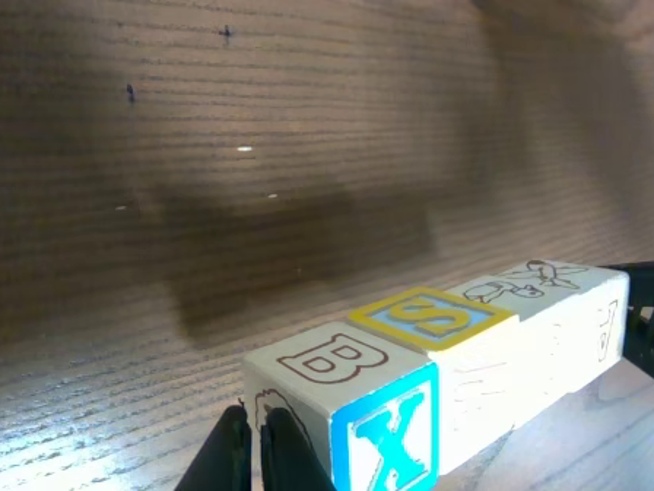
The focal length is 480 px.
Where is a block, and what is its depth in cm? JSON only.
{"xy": [358, 386], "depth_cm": 8.7}
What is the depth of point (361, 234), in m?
0.179
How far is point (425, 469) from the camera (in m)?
0.097
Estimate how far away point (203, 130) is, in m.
0.142
